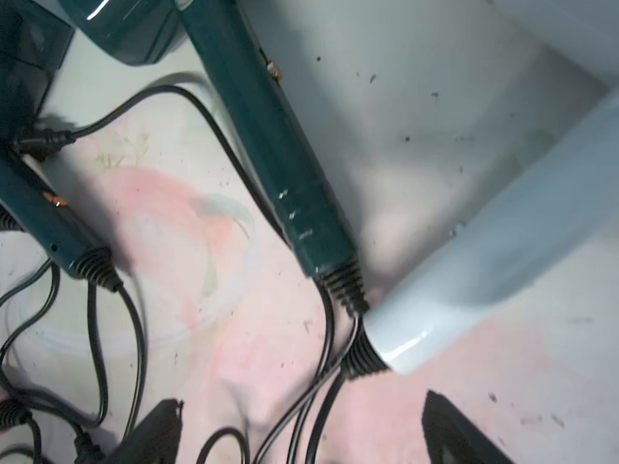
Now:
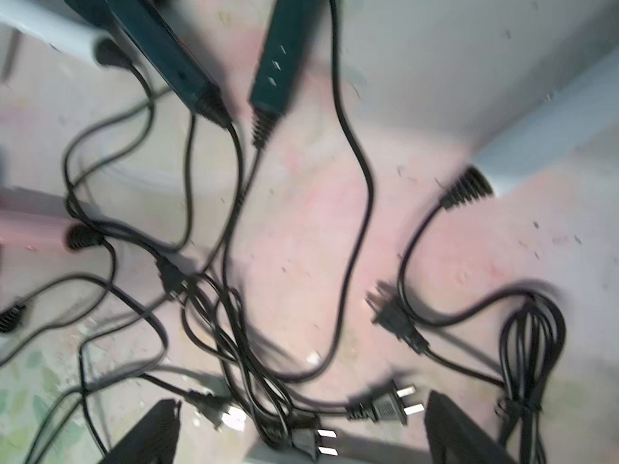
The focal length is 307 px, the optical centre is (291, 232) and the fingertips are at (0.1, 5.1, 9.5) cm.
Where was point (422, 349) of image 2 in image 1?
out of view
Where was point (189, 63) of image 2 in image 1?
[66, 226]
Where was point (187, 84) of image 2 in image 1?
[64, 253]
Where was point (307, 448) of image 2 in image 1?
out of view
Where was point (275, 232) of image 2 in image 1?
[185, 402]
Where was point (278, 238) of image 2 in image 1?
[189, 410]
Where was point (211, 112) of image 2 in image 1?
[96, 276]
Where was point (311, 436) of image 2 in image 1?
out of view
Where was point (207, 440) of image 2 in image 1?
out of view
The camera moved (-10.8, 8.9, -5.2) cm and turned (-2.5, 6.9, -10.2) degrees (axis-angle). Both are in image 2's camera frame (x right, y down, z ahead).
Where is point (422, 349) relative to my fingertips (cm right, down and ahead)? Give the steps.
In image 1: out of view, so can't triangulate
Estimated depth ~ 22.5 cm
Right of the camera ~ 9.6 cm
Down from the camera ~ 8.0 cm
Offset = (right, down, depth) - fingertips = (9.6, 8.0, 22.5) - (0.1, 5.1, 9.5) = (9.5, 2.9, 13.0) cm
Between the fingers? no
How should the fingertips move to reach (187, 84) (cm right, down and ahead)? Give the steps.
In image 1: (64, 253)
Lens distortion: small
With the camera's turn undone = (64, 253) rotated by (2.5, -6.9, 10.2) degrees = (2, 193)
Disparity in x = 2 - 187 = -185 px
Pixels from centre = 2 - 291 = -289 px
Depth = (focal length * move right - pixels from centre * move ahead) / disparity = (307 * (-10.8) - (-289) * (-5.2)) / (-185) = (-3315.6 - 1502.8) / (-185) = -4818.4 / (-185) = 26.0 cm
Right of the camera ~ -8.9 cm
Down from the camera ~ -11.8 cm
Offset = (right, down, depth) - fingertips = (-8.9, -11.8, 26.0) - (0.1, 5.1, 9.5) = (-9.0, -16.9, 16.5) cm
Between the fingers? no
